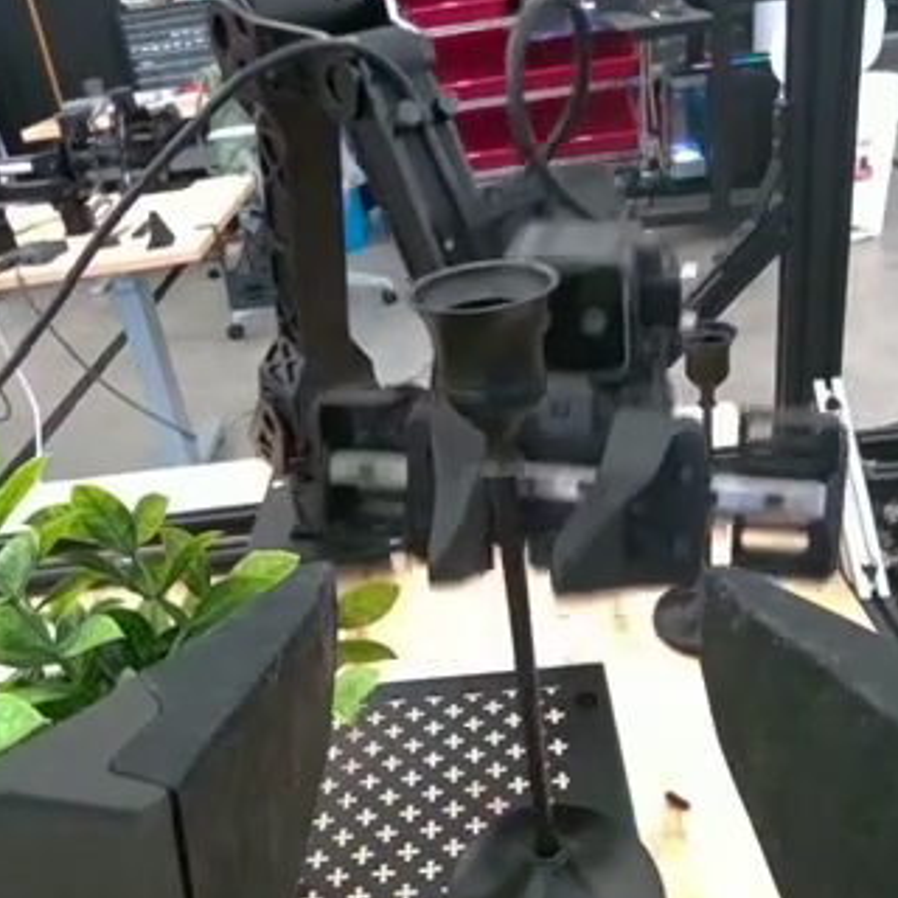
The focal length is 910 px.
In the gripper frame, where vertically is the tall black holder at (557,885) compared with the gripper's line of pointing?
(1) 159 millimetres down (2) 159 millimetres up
1
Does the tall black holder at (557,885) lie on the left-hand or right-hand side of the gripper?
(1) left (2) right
2
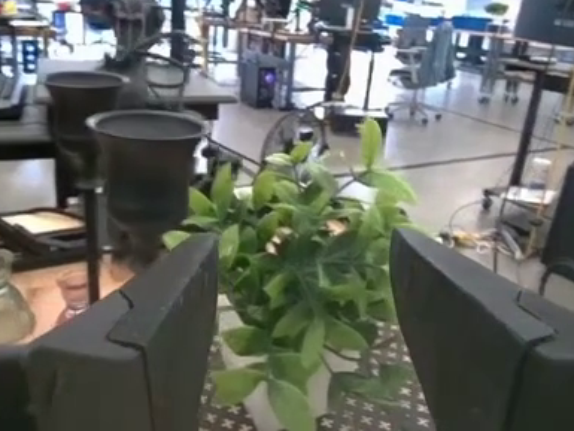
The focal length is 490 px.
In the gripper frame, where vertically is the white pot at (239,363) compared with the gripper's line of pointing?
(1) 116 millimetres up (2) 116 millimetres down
2
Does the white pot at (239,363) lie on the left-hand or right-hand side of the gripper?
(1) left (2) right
1
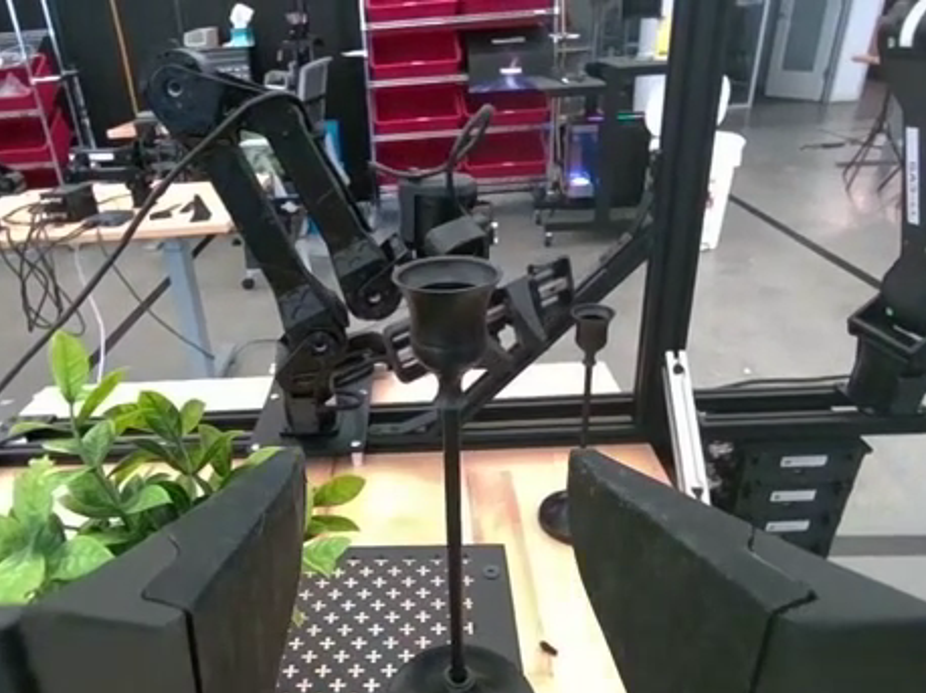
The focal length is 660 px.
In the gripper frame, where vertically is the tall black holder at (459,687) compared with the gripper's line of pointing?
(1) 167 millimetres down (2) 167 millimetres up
1
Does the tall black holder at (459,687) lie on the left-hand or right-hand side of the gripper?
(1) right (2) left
1
